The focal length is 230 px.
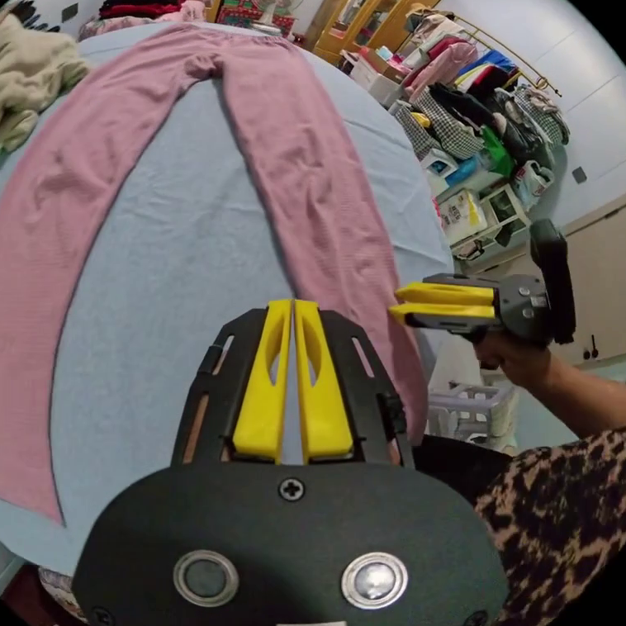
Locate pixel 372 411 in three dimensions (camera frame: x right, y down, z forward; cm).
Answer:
(2.0, 3.2, 7.2)

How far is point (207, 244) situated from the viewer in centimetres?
21.8

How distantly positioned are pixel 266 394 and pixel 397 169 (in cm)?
49.5

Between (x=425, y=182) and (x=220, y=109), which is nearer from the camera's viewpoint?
(x=220, y=109)

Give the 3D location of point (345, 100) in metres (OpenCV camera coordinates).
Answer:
(0.091, -0.497, 0.409)

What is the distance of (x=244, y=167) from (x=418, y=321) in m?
0.286

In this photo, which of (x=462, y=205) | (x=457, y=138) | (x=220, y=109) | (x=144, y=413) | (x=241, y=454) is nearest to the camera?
(x=241, y=454)

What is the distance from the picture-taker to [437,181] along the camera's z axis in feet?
4.288

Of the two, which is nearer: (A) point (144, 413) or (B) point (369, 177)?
(A) point (144, 413)

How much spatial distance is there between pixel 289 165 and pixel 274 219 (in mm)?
93

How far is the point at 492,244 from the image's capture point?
1.539 meters

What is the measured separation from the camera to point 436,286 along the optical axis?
26.0cm

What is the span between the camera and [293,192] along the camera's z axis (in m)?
0.268

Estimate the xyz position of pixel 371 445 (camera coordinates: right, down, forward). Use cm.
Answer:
(1.8, 3.9, 6.3)

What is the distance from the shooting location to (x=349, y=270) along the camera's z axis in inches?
11.00

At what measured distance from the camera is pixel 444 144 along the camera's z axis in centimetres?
105.0

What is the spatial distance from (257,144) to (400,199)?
10.37 inches

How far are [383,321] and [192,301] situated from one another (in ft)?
0.722

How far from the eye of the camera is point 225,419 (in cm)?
6.5

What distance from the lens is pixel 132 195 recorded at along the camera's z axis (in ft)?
0.618

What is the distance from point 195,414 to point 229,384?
0.052ft

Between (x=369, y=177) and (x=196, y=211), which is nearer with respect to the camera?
(x=196, y=211)

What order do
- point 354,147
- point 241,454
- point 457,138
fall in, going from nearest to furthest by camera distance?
point 241,454
point 354,147
point 457,138
